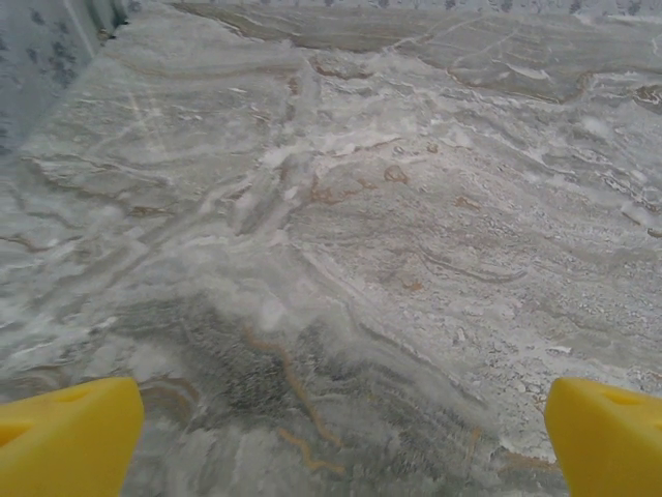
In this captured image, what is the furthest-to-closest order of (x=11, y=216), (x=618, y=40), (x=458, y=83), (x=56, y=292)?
(x=618, y=40) > (x=458, y=83) > (x=11, y=216) > (x=56, y=292)

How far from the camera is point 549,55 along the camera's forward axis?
0.317 m

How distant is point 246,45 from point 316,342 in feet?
0.886

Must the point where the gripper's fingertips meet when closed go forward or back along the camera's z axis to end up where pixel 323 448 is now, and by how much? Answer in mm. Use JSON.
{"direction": "forward", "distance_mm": 56}

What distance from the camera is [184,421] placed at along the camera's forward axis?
0.155m

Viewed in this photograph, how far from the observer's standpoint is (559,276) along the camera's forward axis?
0.630 ft

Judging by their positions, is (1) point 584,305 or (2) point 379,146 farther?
(2) point 379,146

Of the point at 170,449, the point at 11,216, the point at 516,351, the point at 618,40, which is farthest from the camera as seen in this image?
the point at 618,40

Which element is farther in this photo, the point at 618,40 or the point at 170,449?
the point at 618,40

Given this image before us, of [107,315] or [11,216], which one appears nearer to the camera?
[107,315]

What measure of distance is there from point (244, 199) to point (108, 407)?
0.157m

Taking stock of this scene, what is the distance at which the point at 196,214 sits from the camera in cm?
21.9

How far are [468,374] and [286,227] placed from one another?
0.112 meters

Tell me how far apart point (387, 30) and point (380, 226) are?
0.221m

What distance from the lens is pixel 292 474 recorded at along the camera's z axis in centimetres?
14.3

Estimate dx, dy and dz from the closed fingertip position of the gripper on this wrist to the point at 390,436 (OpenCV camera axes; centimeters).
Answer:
(1.9, 3.5, 5.8)

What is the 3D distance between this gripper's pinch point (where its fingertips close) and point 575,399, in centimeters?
4.9

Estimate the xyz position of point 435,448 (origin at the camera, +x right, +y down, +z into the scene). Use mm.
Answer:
(37, 73, 148)

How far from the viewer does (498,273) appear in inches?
7.63

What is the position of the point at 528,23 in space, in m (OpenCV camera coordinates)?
(0.168, -0.198, 0.352)

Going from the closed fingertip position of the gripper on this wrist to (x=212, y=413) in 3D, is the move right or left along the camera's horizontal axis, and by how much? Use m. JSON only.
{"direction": "left", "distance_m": 0.049}

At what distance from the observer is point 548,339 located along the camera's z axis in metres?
0.173

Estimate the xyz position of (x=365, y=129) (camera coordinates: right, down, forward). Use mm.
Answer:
(19, -77, 262)

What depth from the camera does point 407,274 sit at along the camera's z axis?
0.194 meters

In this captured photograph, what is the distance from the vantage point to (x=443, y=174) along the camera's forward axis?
0.774ft

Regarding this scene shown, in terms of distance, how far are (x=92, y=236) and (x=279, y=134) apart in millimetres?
124

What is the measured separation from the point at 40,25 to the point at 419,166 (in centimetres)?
36.0
